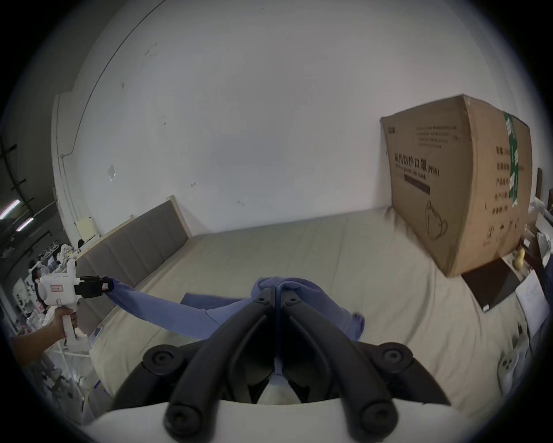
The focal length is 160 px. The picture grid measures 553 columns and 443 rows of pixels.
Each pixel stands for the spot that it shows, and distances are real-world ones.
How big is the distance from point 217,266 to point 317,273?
1.538ft

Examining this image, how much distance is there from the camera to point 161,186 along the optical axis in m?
1.16

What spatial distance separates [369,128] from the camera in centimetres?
67.4

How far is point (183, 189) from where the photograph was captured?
3.661 ft

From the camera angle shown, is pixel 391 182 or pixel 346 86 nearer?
pixel 346 86

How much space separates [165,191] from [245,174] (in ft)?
2.56

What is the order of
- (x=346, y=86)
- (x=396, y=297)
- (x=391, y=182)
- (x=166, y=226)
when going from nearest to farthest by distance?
(x=396, y=297) < (x=346, y=86) < (x=391, y=182) < (x=166, y=226)

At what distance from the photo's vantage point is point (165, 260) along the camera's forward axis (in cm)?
99.0

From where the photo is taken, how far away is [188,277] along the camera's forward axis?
0.70m

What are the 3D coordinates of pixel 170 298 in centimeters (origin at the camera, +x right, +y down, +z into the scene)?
(-46.6, 33.7, 57.2)

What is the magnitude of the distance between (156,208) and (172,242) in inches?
11.26

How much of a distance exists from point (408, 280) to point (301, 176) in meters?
0.72

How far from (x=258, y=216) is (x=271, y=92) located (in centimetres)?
76.0

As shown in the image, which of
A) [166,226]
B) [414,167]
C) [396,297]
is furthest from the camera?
[166,226]

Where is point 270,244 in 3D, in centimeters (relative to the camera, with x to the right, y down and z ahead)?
(-2.8, 10.9, 79.7)

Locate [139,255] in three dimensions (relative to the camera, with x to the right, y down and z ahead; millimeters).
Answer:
(-880, 218, 798)

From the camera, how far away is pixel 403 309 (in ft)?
0.95

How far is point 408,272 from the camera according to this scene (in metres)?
0.38

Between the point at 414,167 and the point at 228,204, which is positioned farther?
the point at 228,204

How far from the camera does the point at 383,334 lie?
261mm

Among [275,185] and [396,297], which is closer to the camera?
[396,297]

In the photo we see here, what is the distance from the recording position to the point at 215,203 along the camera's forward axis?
1.10 meters

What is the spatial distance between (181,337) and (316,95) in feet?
3.84
